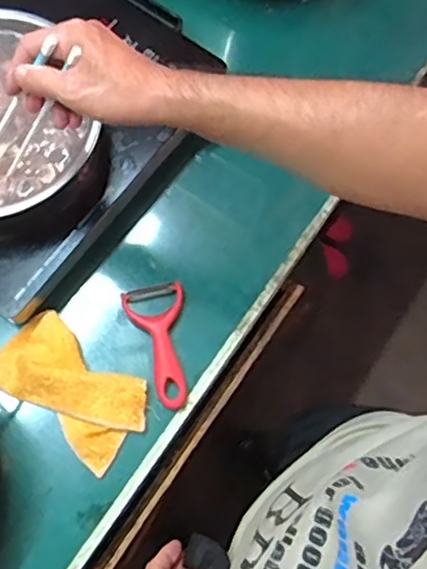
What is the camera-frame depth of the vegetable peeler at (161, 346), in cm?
66.5
